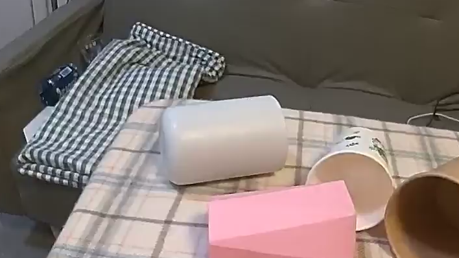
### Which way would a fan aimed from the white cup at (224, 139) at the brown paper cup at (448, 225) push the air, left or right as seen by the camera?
right

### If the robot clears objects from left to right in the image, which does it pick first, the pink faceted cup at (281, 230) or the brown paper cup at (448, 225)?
the pink faceted cup

